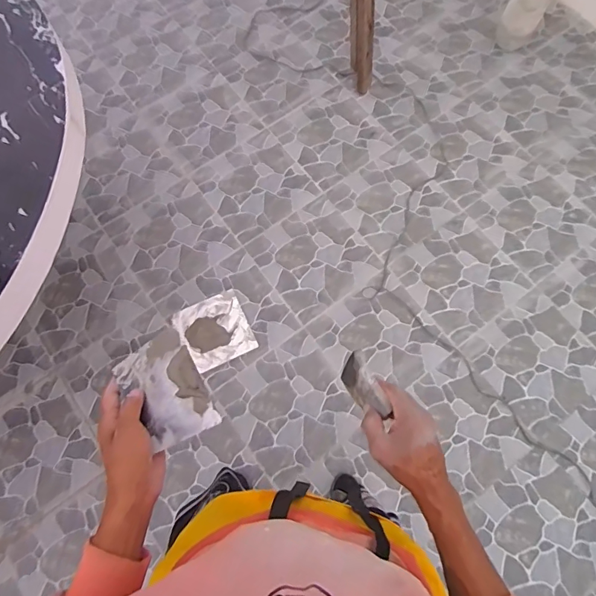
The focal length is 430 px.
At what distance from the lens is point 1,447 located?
1318 millimetres

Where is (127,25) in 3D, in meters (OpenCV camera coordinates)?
(-0.753, -1.206, 1.880)

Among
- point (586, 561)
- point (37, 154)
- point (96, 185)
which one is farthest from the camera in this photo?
point (96, 185)

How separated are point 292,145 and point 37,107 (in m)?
0.990

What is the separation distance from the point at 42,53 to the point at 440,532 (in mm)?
1192

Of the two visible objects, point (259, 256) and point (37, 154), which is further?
point (259, 256)

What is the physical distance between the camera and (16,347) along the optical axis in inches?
55.42

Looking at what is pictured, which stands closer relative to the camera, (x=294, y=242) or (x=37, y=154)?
(x=37, y=154)

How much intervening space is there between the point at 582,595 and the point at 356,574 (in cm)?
142.9

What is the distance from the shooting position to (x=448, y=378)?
1.470 meters

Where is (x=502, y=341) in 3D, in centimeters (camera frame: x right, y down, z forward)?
(72.1, 15.2, 149.9)

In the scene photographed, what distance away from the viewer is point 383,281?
1556mm

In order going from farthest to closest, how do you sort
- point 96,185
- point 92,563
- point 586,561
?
point 96,185, point 586,561, point 92,563

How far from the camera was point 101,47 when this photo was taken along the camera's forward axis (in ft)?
6.038

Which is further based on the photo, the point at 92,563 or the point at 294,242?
the point at 294,242

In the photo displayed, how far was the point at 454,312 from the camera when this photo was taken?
1539mm

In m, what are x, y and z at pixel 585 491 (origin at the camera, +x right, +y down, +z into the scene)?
(0.924, 0.621, 1.368)

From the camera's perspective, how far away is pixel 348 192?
1.679 metres

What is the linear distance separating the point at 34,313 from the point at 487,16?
2194 mm

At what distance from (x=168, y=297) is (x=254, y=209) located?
46.7cm

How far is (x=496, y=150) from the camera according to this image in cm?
170.1

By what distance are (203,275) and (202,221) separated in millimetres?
218

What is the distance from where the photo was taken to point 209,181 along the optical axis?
1669 millimetres
